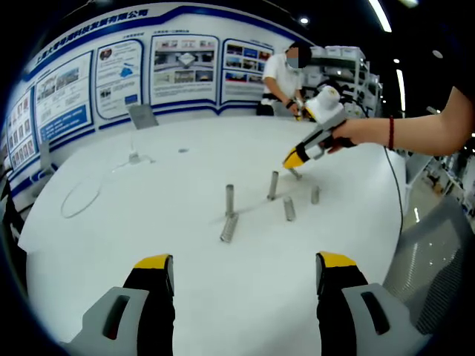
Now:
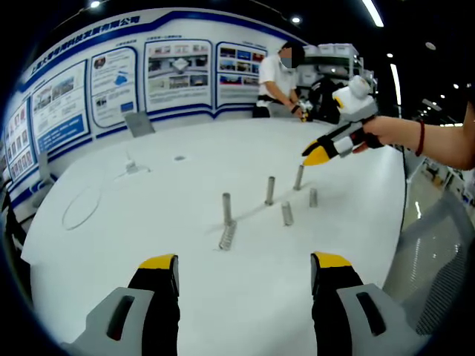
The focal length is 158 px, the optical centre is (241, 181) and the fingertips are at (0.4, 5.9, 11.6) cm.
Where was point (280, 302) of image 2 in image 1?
[282, 298]
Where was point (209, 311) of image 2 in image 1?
[210, 303]
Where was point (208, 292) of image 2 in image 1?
[209, 285]
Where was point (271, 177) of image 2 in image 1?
[274, 172]
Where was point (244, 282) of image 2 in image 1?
[245, 276]
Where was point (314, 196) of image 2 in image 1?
[316, 193]
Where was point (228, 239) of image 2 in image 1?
[229, 232]
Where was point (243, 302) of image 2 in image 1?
[244, 296]
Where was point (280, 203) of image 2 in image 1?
[283, 198]
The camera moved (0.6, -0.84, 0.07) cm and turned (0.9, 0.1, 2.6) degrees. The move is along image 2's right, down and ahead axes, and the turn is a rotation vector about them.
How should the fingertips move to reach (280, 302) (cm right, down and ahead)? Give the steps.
Same point in image 1: (282, 298)
Lens distortion: too large to triangulate
Depth by eye ≈ 14.1 cm
Right of the camera ≈ 4.6 cm
Down from the camera ≈ 14.3 cm
From the fingertips = (right, down, depth) - fingertips = (4.6, 14.3, 14.1) - (0.4, 5.9, 11.6) = (4.2, 8.4, 2.5) cm
Between the fingers? no
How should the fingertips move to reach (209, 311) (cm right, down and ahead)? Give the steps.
Same point in image 1: (210, 303)
Lens distortion: too large to triangulate
Depth by eye ≈ 13.1 cm
Right of the camera ≈ -3.7 cm
Down from the camera ≈ 14.6 cm
From the fingertips = (right, down, depth) - fingertips = (-3.7, 14.6, 13.1) - (0.4, 5.9, 11.6) = (-4.1, 8.7, 1.5) cm
Between the fingers? no
